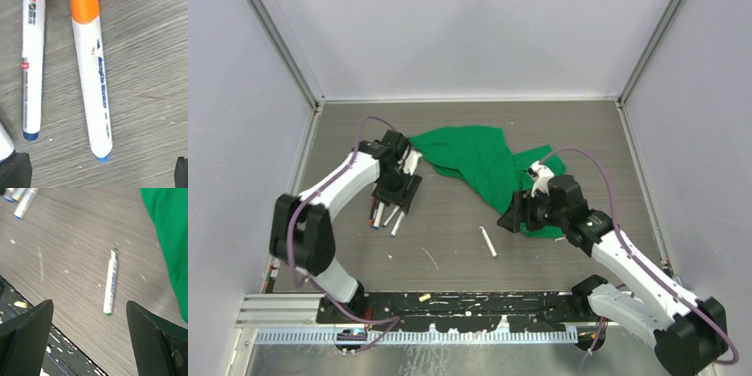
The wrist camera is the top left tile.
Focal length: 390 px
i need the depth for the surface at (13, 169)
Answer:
122 millimeters.
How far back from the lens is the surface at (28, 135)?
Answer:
217 millimeters.
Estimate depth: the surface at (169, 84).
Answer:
207 millimeters.
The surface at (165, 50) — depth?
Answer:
194 millimeters.
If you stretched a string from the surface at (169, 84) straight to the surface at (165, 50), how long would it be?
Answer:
22 millimeters.
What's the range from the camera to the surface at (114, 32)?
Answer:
188 millimeters.
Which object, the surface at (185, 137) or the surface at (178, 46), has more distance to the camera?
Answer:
The surface at (185, 137).
